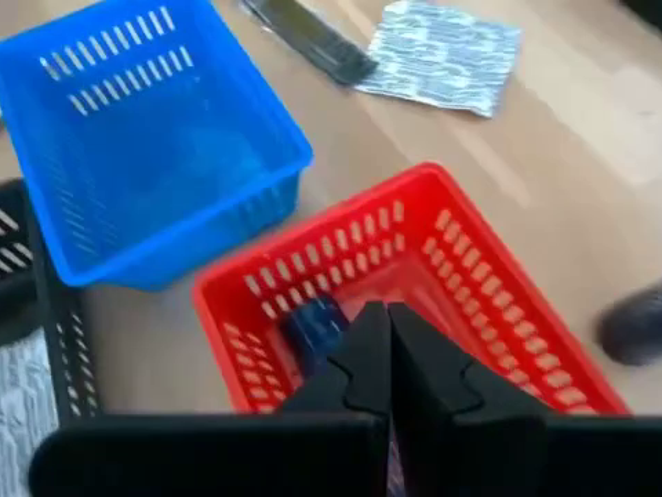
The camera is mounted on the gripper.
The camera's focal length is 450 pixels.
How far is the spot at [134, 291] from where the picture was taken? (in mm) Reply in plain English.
The range from the camera to the spot at [134, 291] is 233 millimeters.
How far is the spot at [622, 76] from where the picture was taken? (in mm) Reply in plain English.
The range from the camera to the spot at [622, 76] is 267 millimeters.
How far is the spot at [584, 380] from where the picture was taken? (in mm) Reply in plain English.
The range from the camera to the spot at [584, 380] is 152 millimeters.
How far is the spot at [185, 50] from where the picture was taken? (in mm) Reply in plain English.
The range from the camera to the spot at [185, 50] is 278 millimeters.
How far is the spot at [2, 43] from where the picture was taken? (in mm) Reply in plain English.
The range from the camera to the spot at [2, 43] is 237 millimeters.
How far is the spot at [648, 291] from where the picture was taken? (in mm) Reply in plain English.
The range from the camera to the spot at [648, 291] is 180 millimeters.
